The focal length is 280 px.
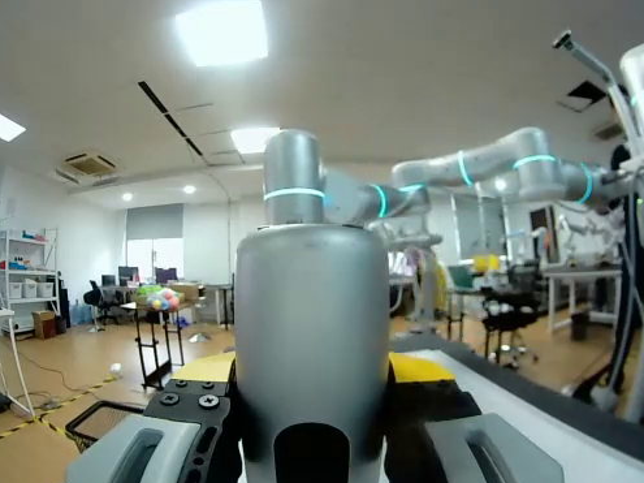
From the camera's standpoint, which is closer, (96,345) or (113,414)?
(113,414)

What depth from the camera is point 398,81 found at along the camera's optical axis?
2213mm

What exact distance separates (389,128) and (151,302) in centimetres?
317.1

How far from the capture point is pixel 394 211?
29.50 inches

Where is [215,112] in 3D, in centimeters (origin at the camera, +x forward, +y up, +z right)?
(252.0, 135.4, -111.8)

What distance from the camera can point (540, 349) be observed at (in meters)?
1.936

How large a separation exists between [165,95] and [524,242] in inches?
231.76

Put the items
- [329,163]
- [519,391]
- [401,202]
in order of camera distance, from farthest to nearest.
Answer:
1. [329,163]
2. [401,202]
3. [519,391]

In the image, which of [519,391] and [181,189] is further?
[181,189]

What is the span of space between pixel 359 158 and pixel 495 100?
224.0cm

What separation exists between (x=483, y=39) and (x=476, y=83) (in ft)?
2.171

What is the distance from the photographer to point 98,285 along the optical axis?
4.127 metres

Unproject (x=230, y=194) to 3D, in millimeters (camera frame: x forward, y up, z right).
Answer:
(5004, 890, -1732)

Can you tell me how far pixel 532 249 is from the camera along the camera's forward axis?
13.876 feet

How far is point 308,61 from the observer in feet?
6.338

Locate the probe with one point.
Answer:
[311,293]

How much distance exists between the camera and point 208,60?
1638mm

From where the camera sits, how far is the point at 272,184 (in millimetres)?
426
